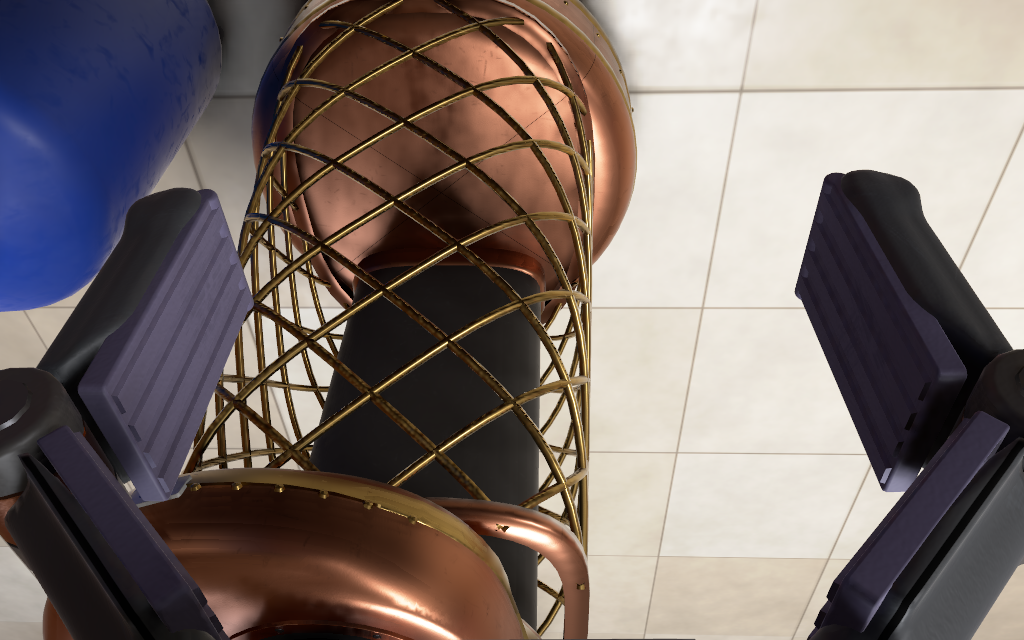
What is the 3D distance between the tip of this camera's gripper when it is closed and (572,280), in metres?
1.09

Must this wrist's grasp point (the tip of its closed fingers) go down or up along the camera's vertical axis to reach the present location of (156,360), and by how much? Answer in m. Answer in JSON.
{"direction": "down", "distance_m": 0.019}

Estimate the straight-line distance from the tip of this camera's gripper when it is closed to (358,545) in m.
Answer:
0.43

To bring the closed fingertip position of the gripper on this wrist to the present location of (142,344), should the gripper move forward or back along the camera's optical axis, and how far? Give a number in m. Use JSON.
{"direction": "back", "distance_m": 0.031}

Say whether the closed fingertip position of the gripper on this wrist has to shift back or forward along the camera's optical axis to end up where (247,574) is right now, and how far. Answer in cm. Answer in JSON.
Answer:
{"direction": "forward", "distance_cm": 37.2}

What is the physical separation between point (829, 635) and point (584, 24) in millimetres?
1094

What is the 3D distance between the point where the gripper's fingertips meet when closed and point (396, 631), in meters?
0.46

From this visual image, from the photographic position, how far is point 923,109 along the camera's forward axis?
1243 mm

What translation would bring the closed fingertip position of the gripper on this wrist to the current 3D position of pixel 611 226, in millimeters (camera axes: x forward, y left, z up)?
(1048, -146, 125)

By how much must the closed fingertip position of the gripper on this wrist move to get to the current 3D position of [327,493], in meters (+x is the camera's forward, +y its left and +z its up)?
(0.404, 0.126, -0.131)

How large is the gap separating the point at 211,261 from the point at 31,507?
4.7 cm

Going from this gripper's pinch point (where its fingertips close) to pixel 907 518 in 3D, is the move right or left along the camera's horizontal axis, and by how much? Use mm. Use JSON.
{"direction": "right", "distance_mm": 38}

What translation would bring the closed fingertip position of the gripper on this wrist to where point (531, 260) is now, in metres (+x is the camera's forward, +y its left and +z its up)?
(1.072, -0.028, 0.076)

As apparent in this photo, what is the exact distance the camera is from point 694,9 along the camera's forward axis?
3.772 feet

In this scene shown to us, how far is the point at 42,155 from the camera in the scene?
31.70 inches

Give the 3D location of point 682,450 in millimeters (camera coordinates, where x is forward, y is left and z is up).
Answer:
(1839, -392, -300)

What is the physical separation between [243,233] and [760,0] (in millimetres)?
786

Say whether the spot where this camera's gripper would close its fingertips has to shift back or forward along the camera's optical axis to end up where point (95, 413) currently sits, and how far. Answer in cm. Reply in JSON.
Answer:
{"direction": "back", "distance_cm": 3.6}

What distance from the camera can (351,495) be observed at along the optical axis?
1.796 ft

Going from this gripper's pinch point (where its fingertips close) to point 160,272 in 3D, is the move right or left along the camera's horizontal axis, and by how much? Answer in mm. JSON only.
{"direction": "left", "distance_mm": 51}
